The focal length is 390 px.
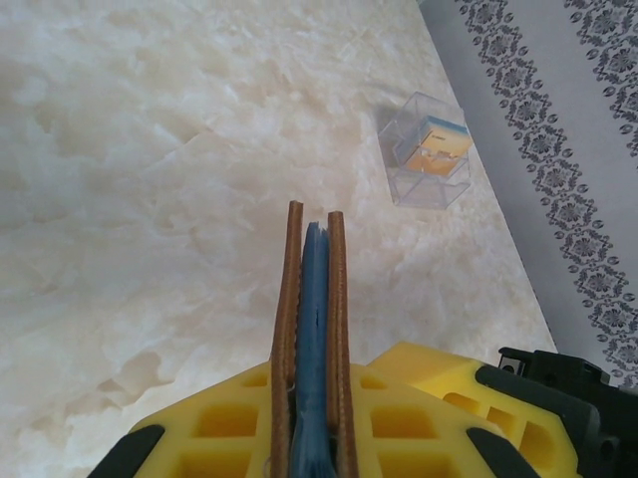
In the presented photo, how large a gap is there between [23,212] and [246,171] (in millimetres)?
170

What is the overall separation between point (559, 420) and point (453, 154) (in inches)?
16.60

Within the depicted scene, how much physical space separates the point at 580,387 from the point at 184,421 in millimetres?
137

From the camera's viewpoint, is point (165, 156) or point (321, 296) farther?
point (165, 156)

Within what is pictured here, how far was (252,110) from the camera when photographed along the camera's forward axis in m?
0.376

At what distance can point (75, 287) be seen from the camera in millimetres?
246

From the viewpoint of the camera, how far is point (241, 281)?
31.8cm

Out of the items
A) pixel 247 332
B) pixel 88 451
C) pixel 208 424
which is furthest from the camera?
pixel 247 332

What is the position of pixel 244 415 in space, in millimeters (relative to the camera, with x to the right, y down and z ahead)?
(-12, 31, 71)

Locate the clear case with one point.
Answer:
(428, 149)

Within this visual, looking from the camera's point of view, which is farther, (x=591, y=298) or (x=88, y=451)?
(x=591, y=298)

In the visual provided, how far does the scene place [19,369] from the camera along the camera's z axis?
0.218m

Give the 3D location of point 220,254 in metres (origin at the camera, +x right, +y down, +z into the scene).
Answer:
(-0.073, 0.010, 0.313)

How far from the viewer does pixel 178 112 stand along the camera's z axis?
326 millimetres

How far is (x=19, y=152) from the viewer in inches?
9.75

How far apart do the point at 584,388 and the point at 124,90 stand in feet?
1.111

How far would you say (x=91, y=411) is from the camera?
232 millimetres

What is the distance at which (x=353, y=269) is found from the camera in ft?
1.301
